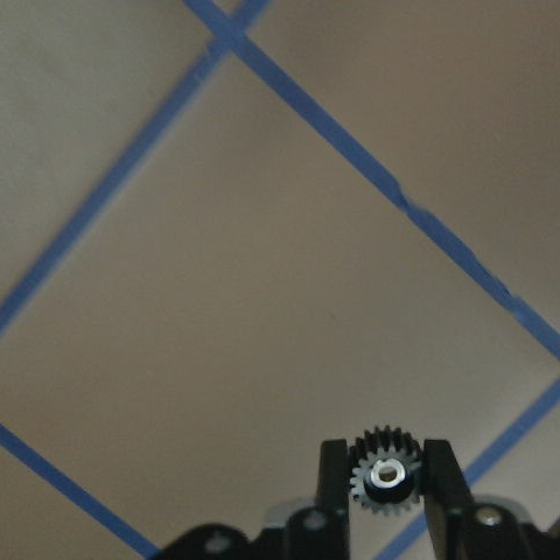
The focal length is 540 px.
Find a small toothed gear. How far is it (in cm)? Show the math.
Position in the image: (385, 457)
Edges: (385, 427), (385, 513)
Size in the image = 513 − 427 = 86 px
True size ≈ 2.2 cm
Distance = focal length × true size / size in the image = 540 × 2.2 / 86 = 13.8 cm
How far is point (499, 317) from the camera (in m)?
0.280
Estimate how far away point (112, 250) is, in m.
0.277
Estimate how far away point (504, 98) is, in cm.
26.2
